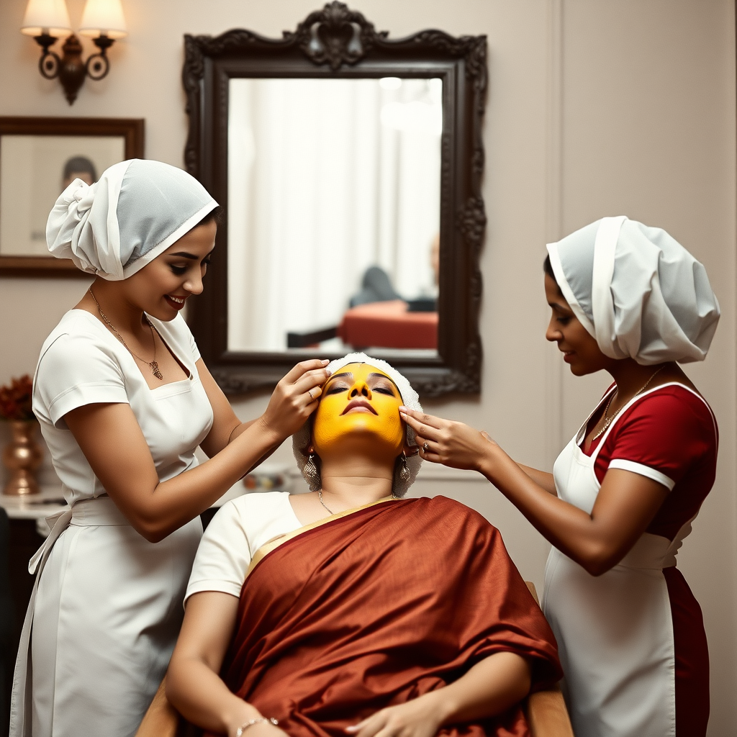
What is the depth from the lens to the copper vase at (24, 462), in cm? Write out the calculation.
Opposite edges: (22, 420), (22, 495)
Real size across the view ≈ 30.2 cm
Size in the image = 495 − 420 = 75 px
Focal length ≈ 820 px
Depth = focal length × real size ÷ size in the image = 820 × 30.2 ÷ 75 = 330.2 cm
